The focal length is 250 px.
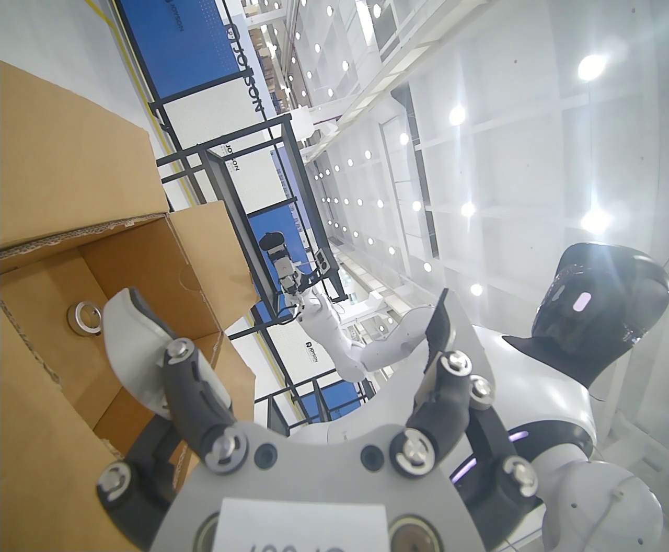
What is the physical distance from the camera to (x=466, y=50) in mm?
3768

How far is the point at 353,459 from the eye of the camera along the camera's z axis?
0.056 metres

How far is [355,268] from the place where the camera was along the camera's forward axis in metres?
7.904

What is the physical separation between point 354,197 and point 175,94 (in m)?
5.856

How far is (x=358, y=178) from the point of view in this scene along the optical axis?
23.866 ft

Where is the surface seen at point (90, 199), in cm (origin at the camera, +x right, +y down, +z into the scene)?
(-20.4, -7.2, 21.1)

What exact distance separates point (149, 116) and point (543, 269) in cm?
590.0

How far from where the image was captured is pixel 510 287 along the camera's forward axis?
4.525 m

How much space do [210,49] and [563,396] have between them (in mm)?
3515

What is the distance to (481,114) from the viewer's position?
3.998 metres

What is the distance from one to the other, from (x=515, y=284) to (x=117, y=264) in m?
5.721

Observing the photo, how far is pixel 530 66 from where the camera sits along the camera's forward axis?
314.5 centimetres

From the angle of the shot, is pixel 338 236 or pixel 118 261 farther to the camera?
pixel 338 236

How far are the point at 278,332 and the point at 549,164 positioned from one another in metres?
4.668

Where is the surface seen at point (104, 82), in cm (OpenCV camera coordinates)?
(-162.5, -149.5, 171.5)

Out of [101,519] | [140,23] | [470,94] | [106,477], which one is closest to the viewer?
[106,477]

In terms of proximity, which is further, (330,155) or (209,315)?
(330,155)

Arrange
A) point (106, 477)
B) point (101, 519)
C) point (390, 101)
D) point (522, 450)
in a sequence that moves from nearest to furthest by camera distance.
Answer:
point (106, 477) → point (101, 519) → point (522, 450) → point (390, 101)

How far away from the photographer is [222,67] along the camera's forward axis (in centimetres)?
242.6

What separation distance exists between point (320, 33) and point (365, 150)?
2.925 meters

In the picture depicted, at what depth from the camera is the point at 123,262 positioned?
0.399 meters

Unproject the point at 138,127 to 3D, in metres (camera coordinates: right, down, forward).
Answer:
(-0.242, -0.205, 0.319)

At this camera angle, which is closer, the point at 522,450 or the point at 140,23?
the point at 522,450
